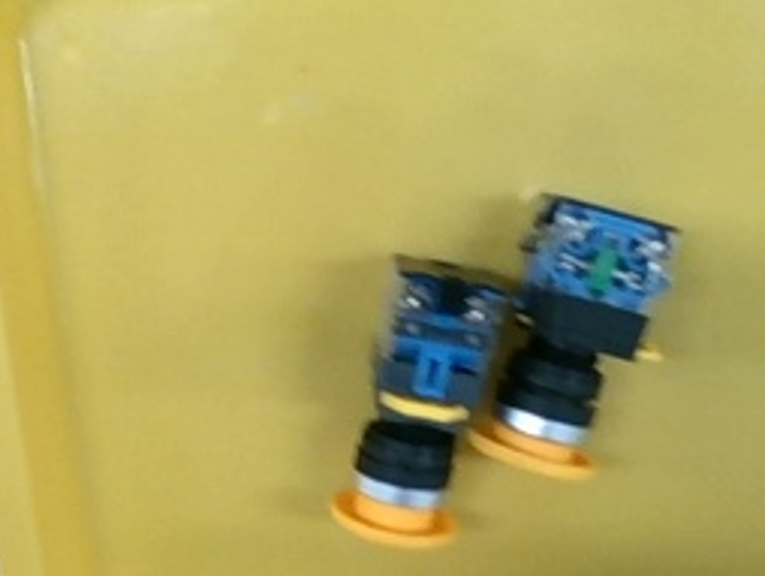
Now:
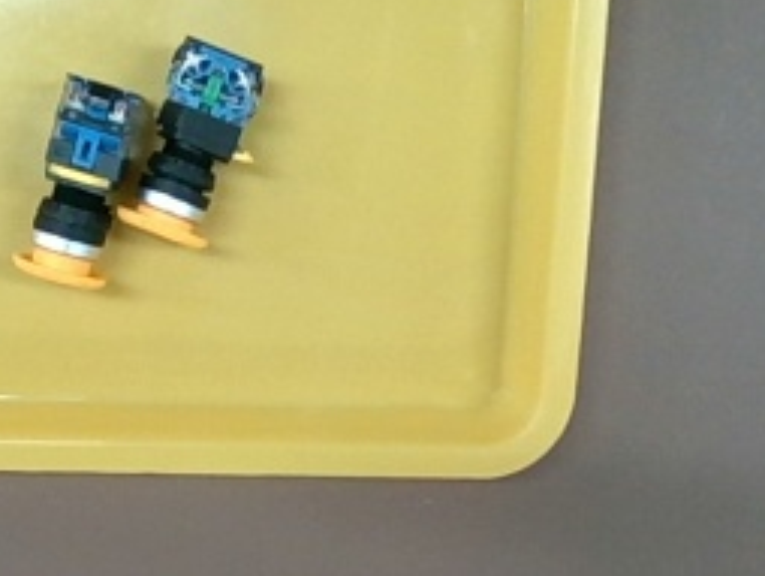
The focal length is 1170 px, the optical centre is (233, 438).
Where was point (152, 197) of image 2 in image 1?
[517, 419]
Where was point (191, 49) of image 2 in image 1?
[571, 215]
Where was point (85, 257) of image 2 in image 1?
[426, 508]
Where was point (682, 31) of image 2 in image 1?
out of view
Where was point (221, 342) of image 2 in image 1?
[605, 575]
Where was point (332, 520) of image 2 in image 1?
out of view
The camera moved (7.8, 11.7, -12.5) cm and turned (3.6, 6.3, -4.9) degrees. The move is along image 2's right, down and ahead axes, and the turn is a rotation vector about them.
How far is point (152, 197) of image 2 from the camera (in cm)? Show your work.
Same point in image 1: (517, 419)
Lens distortion: small
With the camera's turn undone = (517, 419) rotated by (-3.6, -6.3, 4.9) degrees = (382, 511)
Disparity in y = 511 - 197 = 314 px
Pixels from centre = 511 - 438 = 73 px
Depth = (focal length * move down - pixels from centre * move ahead) / disparity = (1170 * 11.7 - 73 * (-12.5)) / 314 = (13689 - (-912.5)) / 314 = 14601.5 / 314 = 46.5 cm
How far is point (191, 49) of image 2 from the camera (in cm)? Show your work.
Same point in image 1: (571, 215)
Lens distortion: small
With the camera's turn undone = (571, 215) rotated by (-3.6, -6.3, 4.9) degrees = (447, 318)
Disparity in y = 318 - 49 = 269 px
Pixels from centre = 318 - 438 = -120 px
Depth = (focal length * move down - pixels from centre * move ahead) / disparity = (1170 * 11.7 - (-120) * (-12.5)) / 269 = (13689 - 1500) / 269 = 12189 / 269 = 45.3 cm
